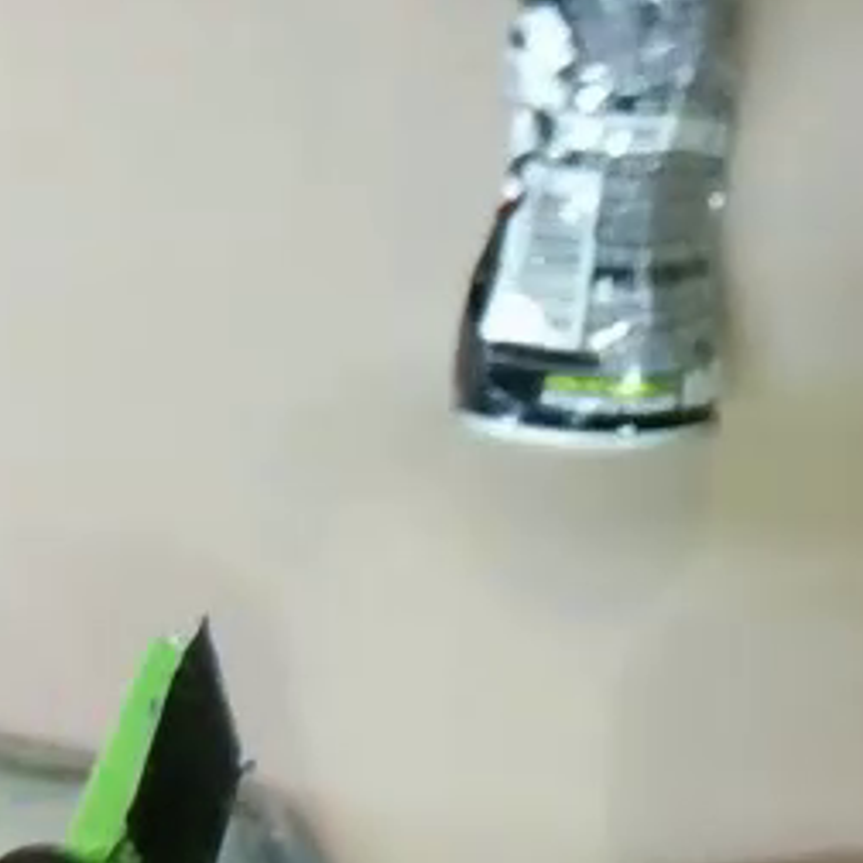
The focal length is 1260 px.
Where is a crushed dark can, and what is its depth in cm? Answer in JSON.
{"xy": [590, 337], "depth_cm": 21.5}
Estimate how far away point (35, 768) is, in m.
0.318
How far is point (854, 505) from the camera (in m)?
0.251
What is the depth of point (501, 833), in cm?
28.5
